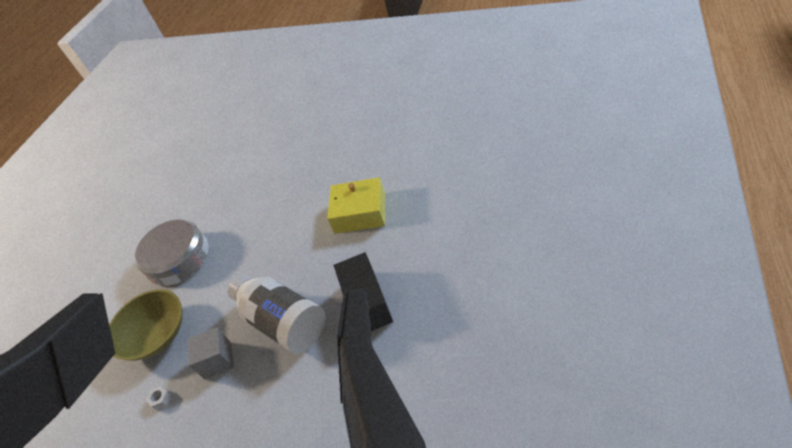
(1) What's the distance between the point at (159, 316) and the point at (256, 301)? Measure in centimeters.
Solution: 15.8cm
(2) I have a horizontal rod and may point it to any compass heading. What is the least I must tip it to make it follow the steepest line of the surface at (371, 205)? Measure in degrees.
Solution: 0°
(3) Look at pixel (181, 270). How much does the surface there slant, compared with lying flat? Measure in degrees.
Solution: 90°
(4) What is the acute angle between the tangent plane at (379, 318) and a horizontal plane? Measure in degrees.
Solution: 90°
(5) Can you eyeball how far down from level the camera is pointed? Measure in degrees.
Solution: 47°
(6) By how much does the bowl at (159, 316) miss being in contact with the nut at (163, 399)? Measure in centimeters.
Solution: 3.5cm
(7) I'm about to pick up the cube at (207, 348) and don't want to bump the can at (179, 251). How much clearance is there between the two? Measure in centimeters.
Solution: 11.3cm
